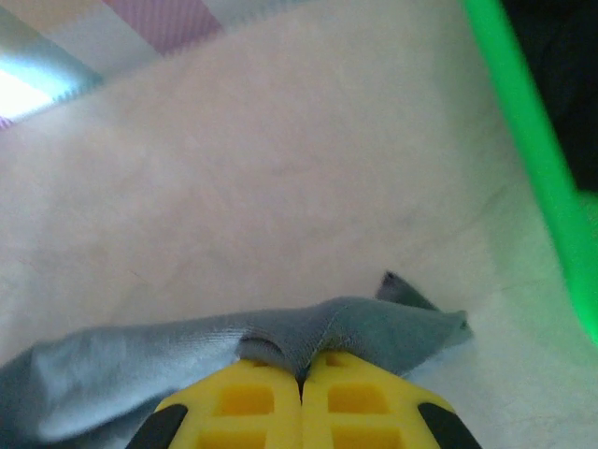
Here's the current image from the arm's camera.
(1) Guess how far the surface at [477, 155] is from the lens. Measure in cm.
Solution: Relative to the camera, the surface at [477, 155] sits at a depth of 28.4 centimetres.
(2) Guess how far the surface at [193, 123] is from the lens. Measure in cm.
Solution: Relative to the camera, the surface at [193, 123] sits at a depth of 39.5 centimetres.
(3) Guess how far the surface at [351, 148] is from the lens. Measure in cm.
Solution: Relative to the camera, the surface at [351, 148] sits at a depth of 32.3 centimetres.
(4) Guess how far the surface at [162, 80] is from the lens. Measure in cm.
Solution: Relative to the camera, the surface at [162, 80] sits at a depth of 42.7 centimetres.
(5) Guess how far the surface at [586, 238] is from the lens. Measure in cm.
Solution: Relative to the camera, the surface at [586, 238] sits at a depth of 16.6 centimetres.
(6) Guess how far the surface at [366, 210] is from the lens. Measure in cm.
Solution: Relative to the camera, the surface at [366, 210] sits at a depth of 30.7 centimetres.
